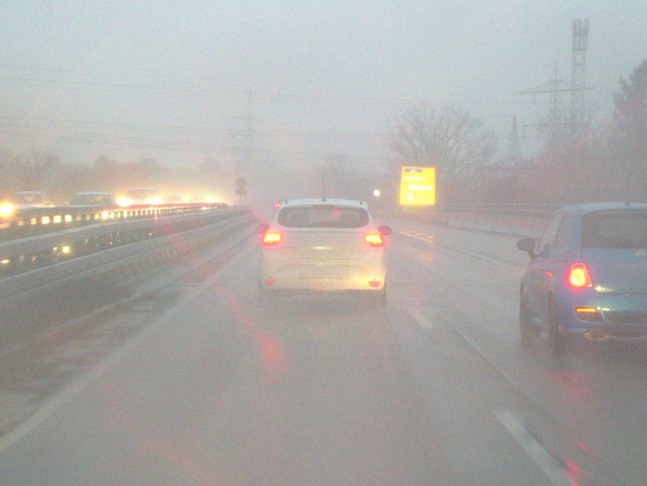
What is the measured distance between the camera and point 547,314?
15.4 metres

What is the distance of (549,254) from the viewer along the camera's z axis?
15486 millimetres

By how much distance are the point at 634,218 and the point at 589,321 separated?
1050 millimetres

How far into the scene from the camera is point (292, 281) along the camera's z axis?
22.1 m

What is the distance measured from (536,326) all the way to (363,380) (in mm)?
6822

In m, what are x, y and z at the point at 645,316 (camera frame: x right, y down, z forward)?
(2.84, 0.64, 15.27)

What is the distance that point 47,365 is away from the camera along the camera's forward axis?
15.1 meters

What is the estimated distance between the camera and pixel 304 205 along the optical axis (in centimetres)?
2235

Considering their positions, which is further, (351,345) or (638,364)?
(351,345)

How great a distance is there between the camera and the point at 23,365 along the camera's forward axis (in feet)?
50.0

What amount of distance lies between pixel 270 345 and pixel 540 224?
7188mm

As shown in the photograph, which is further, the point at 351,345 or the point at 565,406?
the point at 351,345

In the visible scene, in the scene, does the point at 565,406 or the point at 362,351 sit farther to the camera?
the point at 362,351

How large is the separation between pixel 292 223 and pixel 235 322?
57.2 inches

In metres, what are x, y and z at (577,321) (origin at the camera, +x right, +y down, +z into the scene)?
(2.25, 0.69, 15.38)

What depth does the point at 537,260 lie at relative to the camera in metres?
15.4

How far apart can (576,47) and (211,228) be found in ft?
24.5

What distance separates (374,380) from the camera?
866 inches

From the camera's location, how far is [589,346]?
15338 mm

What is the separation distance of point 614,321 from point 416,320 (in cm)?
683

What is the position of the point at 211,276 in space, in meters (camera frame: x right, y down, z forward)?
(-1.41, 0.41, 21.87)
